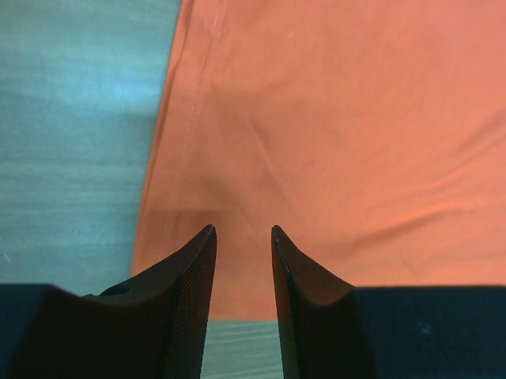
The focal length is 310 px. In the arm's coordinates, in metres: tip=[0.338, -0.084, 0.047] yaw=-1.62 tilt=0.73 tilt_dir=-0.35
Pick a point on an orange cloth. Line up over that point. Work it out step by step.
Orange cloth: pixel (340, 121)
Going straight down, the gripper lands at: (230, 216)
Gap right in the picture: about 0.066 m
Gap up in the picture: about 0.054 m
Picture right, in the arm's axes = (cos(yaw), sin(yaw)) = (cos(-1.62), sin(-1.62)) = (-0.049, -0.999)
Picture up, in the arm's axes = (-sin(yaw), cos(yaw)) = (0.999, -0.049)
Move = gap right * picture right + gap up * picture up = 0.066 * (-0.049, -0.999) + 0.054 * (0.999, -0.049) = (0.051, -0.069) m
New position = tip + move = (0.338, -0.084) + (0.051, -0.069) = (0.389, -0.153) m
Length of the move = sqrt(0.051^2 + (-0.069)^2) = 0.086 m
Lined up before moving (within 0.02 m)? 0.086 >= 0.02, so no
